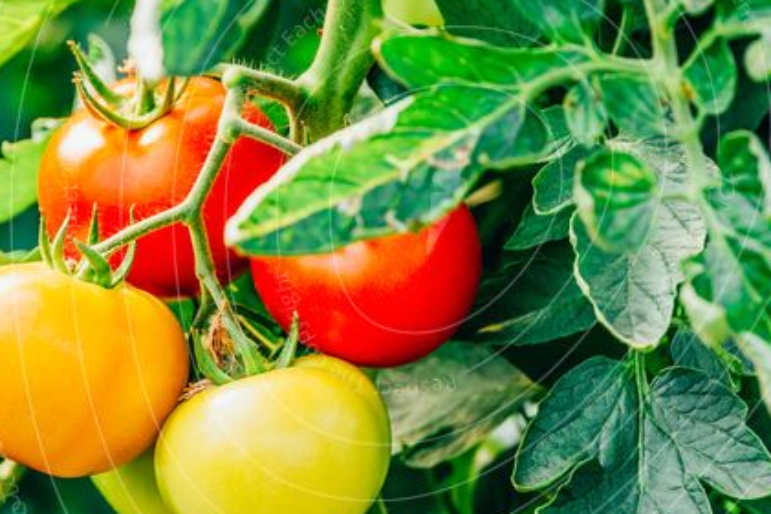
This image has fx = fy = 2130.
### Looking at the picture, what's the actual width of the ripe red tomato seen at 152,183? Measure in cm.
7.2

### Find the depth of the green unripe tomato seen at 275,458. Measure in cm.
59.1

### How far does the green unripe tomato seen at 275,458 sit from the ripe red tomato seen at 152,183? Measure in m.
0.094

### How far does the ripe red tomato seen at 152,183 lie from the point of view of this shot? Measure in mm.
627

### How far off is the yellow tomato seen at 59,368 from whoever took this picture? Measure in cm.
58.9

